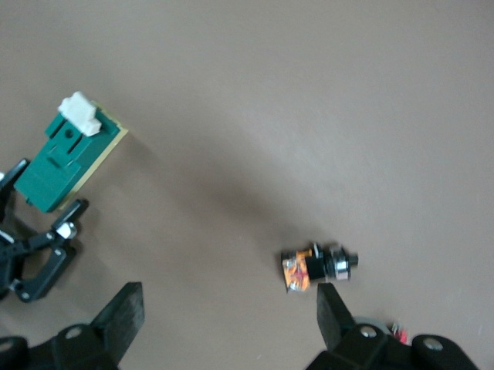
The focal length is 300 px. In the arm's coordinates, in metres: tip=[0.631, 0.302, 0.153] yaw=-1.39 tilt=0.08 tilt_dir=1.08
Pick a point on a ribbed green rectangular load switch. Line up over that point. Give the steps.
Ribbed green rectangular load switch: at (82, 134)
Where the gripper would land: (247, 230)
Error right in the image ≈ -0.150 m
Error up in the image ≈ 0.103 m
Image right, in the arm's axes = (cos(yaw), sin(yaw)) = (cos(-1.39), sin(-1.39)) = (0.180, -0.984)
Image up, in the arm's axes = (-sin(yaw), cos(yaw)) = (0.984, 0.180)
Move = error right × image right + error up × image up = -0.150 × (0.180, -0.984) + 0.103 × (0.984, 0.180) = (0.074, 0.166) m
Goal = tip + move = (0.631, 0.302) + (0.074, 0.166) = (0.705, 0.468) m
Length of the move = √(0.074² + 0.166²) = 0.182 m
Lined up already (within 0.02 m)? 0.182 ≥ 0.02, so no
